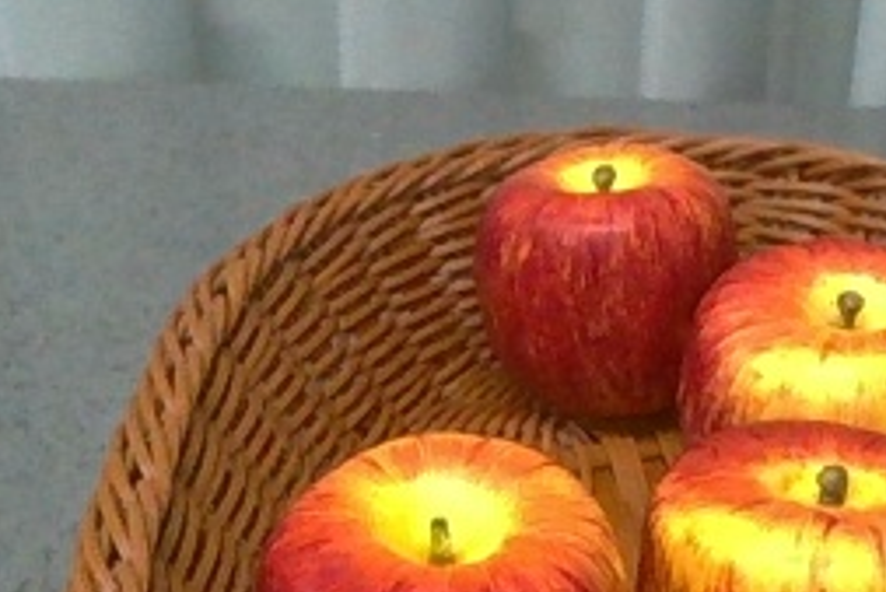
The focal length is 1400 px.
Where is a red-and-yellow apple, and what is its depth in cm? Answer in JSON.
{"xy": [604, 243], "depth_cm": 34.3}
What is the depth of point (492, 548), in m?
0.24
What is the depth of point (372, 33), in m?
0.65
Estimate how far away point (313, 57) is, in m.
0.70
